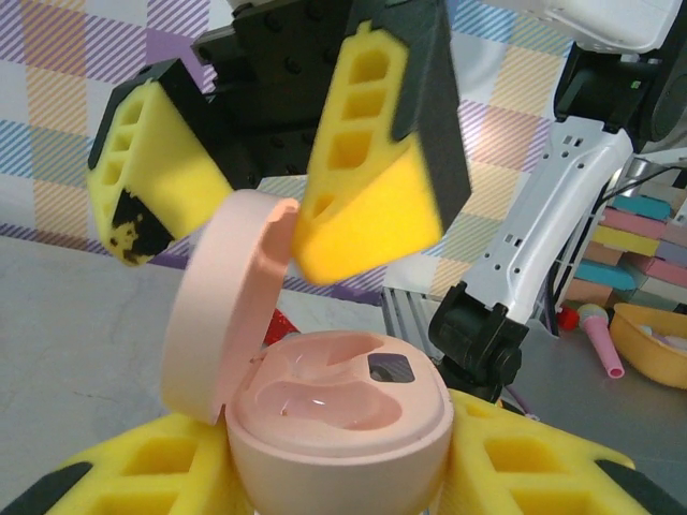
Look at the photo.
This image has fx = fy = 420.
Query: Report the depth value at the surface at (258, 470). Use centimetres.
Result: 6.2
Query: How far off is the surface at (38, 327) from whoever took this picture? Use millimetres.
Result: 471
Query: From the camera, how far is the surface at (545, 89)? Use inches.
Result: 25.6
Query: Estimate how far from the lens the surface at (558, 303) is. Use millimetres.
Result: 750
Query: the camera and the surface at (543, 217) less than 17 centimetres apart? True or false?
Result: False.
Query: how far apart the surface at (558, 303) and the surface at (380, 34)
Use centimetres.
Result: 76.5
